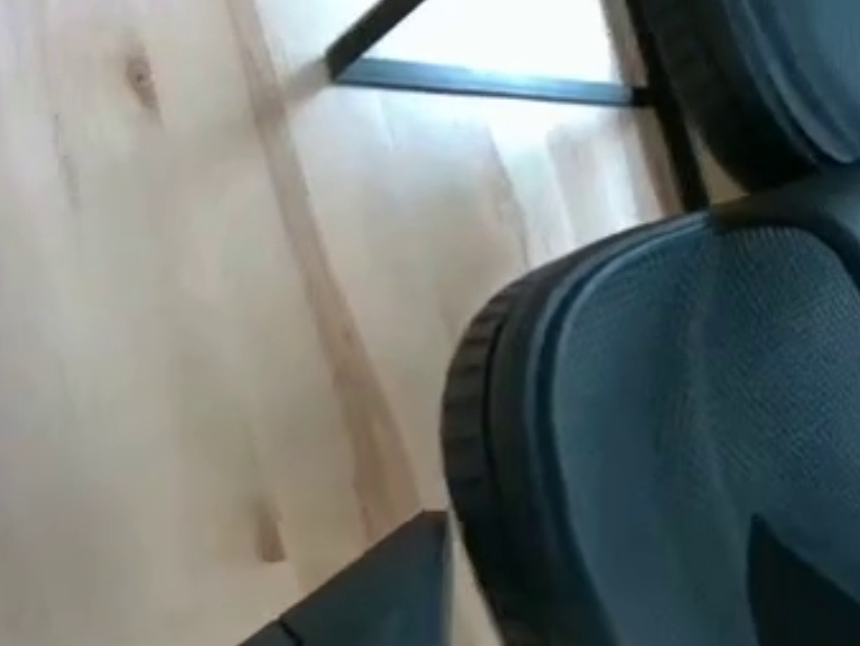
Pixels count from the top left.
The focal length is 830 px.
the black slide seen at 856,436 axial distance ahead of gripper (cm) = 2.1
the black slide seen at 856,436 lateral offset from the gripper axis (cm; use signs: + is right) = 3.7
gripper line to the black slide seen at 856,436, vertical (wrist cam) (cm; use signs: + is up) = 0.6
